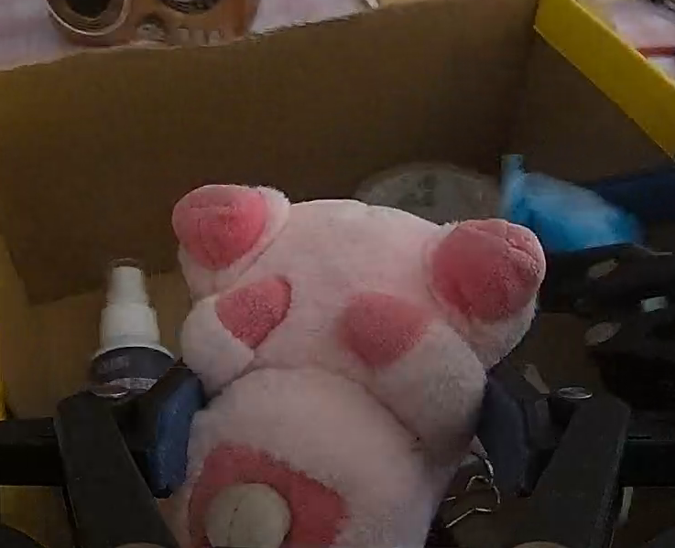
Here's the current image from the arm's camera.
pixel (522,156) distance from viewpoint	30.9 centimetres
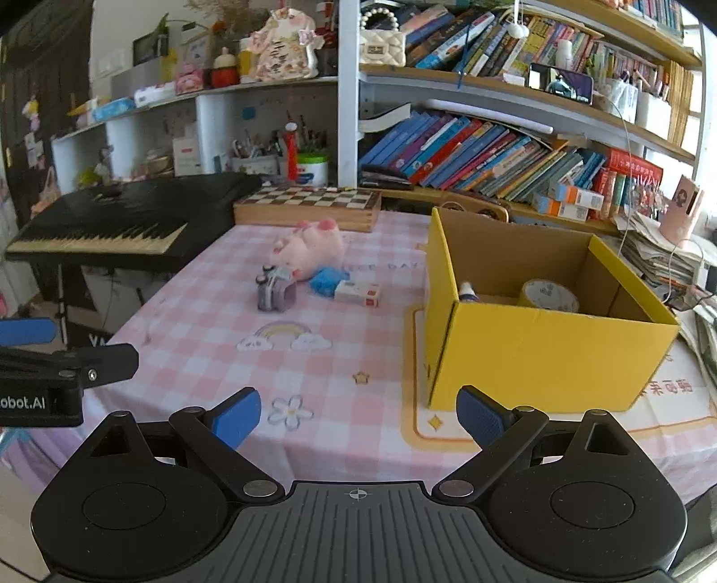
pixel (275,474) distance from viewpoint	29.1 centimetres
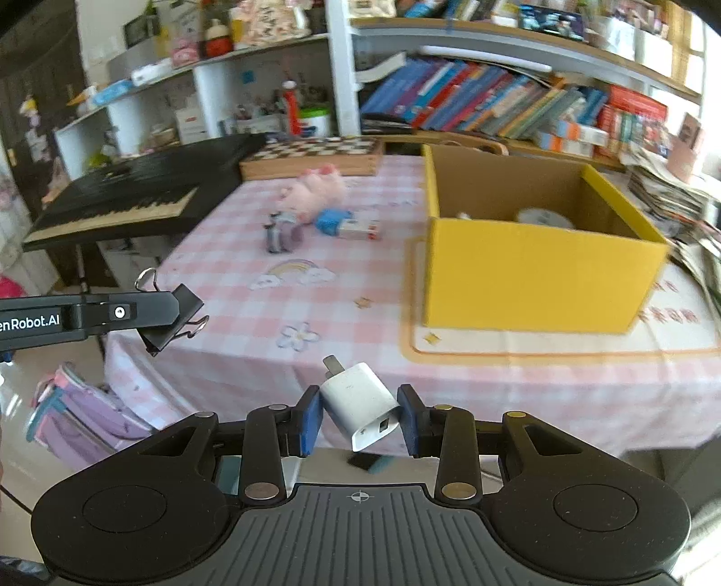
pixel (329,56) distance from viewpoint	78.6 centimetres
